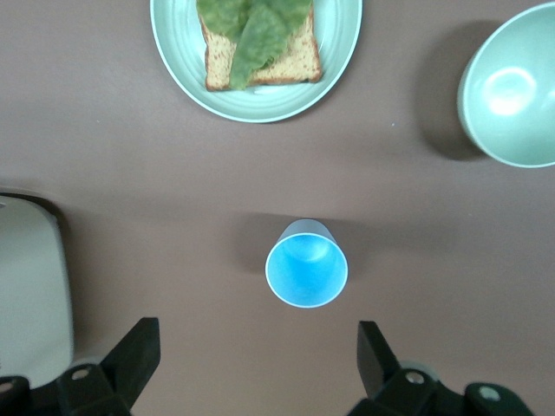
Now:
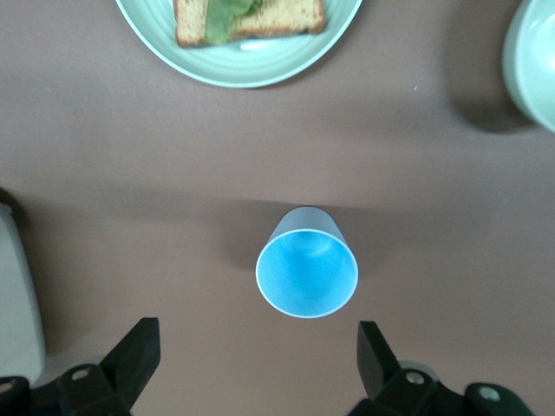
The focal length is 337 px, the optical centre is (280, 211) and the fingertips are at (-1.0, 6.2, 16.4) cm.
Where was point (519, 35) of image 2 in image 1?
[465, 86]
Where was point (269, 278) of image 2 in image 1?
[276, 275]
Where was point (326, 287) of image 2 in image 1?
[322, 284]
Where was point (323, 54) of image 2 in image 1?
[320, 97]
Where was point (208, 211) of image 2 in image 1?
[223, 222]
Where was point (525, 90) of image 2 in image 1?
[472, 128]
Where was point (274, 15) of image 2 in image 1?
[282, 68]
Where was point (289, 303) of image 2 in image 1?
[292, 295]
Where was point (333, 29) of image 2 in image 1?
[328, 79]
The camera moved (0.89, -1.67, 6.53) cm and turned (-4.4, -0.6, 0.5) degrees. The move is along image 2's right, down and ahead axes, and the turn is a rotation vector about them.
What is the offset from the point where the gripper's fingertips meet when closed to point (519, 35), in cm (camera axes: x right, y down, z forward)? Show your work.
Match in image 1: (465, 86)
Lens distortion: small
Without the rotation = (465, 86) rotated by (4.4, 0.6, -0.5) degrees = (475, 53)
Parallax in x = 475 - 519 = -44 px
Pixels from centre = 475 - 280 = 195 px
Depth = (focal length * move right - pixels from centre * move ahead) / parallax = (337 * 0.89 - 195 * 6.53) / (-44) = (299.93 - 1273.35) / (-44) = -973.42 / (-44) = 22.1 cm
Right of the camera ≈ 15.8 cm
Down from the camera ≈ -11.8 cm
Offset = (right, down, depth) - fingertips = (15.8, -11.8, 22.1) - (-1.0, 6.2, 16.4) = (16.8, -18.0, 5.7) cm
Is that point where the fingertips would close? no
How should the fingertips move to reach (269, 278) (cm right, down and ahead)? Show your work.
Match in image 1: (276, 275)
Lens distortion: small
Without the rotation = (276, 275) rotated by (4.4, 0.6, -0.5) degrees = (280, 249)
Parallax in y = 249 - 278 = -29 px
Pixels from centre = 249 - 211 = 38 px
Depth = (focal length * move down - pixels from centre * move ahead) / parallax = (337 * (-1.67) - 38 * 6.53) / (-29) = (-562.79 - 248.14) / (-29) = -810.93 / (-29) = 28.0 cm
Right of the camera = (x - centre x) * depth / focal length = (269 - 280) * 28.0 / 337 = -0.9 cm
Down from the camera = (y - centre y) * depth / focal length = (278 - 211) * 28.0 / 337 = 5.6 cm
Offset = (right, down, depth) - fingertips = (-0.9, 5.6, 28.0) - (-1.0, 6.2, 16.4) = (0.1, -0.6, 11.6) cm
Is that point where the fingertips would close? no
